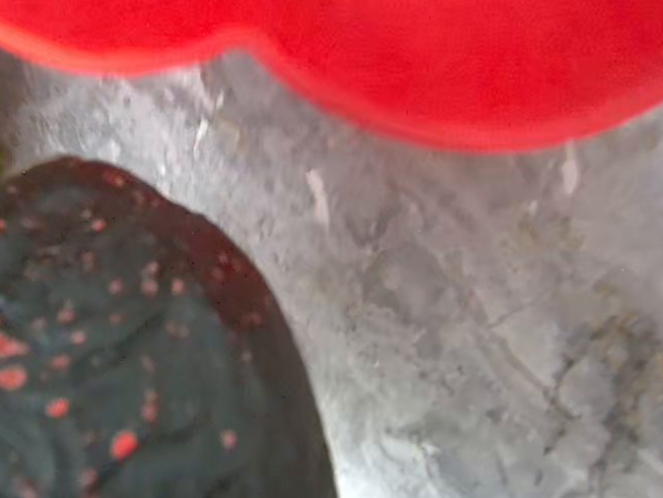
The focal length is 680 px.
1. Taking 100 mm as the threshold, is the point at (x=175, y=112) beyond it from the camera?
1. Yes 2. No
1
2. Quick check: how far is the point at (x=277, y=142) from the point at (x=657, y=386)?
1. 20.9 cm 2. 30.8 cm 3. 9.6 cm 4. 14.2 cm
3
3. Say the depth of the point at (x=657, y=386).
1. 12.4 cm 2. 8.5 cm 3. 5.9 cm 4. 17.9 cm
4
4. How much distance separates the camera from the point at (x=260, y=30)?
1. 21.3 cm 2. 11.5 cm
2
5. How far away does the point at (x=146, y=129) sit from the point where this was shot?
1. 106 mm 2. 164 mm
2
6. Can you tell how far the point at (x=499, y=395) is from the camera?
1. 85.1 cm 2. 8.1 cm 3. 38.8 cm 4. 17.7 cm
4
